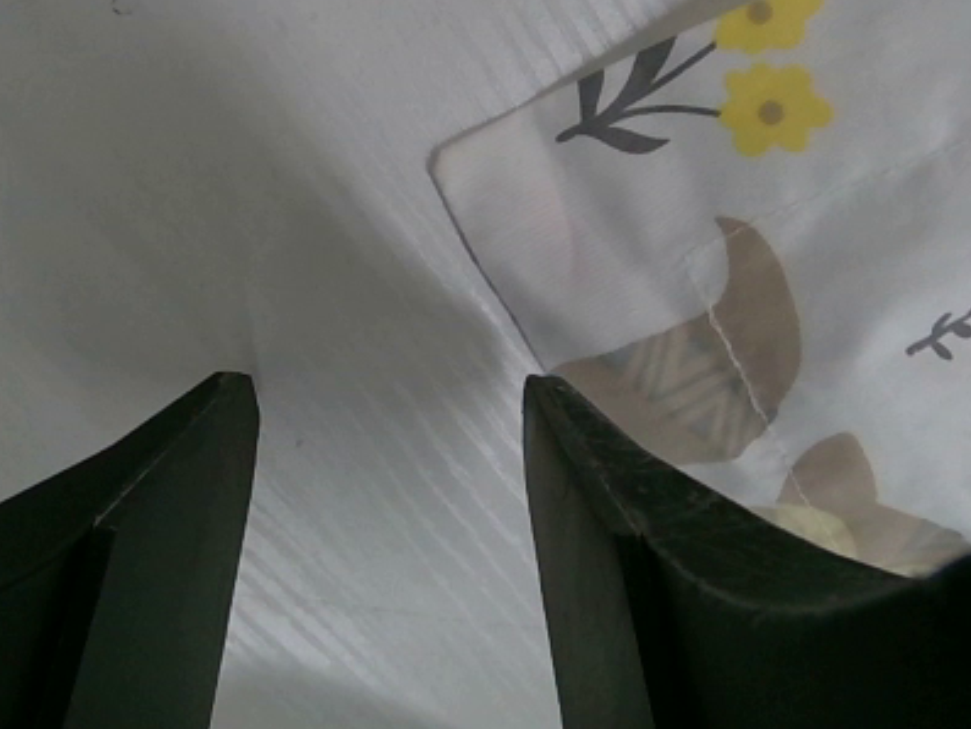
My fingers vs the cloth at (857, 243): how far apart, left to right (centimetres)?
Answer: Right 8.0 centimetres
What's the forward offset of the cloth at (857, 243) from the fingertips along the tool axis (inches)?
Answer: About 1.0 inches
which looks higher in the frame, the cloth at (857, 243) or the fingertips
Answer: The cloth at (857, 243)
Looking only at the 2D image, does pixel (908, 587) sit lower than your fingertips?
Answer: Yes
